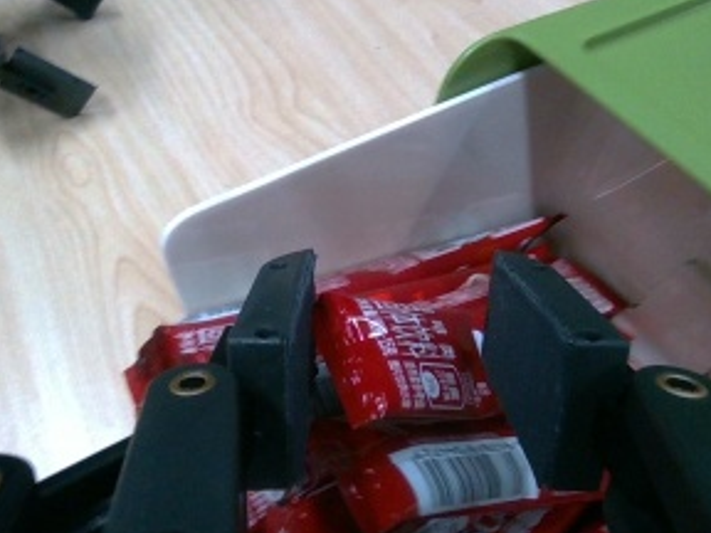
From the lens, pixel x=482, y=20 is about 361 millimetres away.
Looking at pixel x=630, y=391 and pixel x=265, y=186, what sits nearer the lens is pixel x=630, y=391.
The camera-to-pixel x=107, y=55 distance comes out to 328 millimetres.
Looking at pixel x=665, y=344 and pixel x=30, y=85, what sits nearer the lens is pixel x=665, y=344.
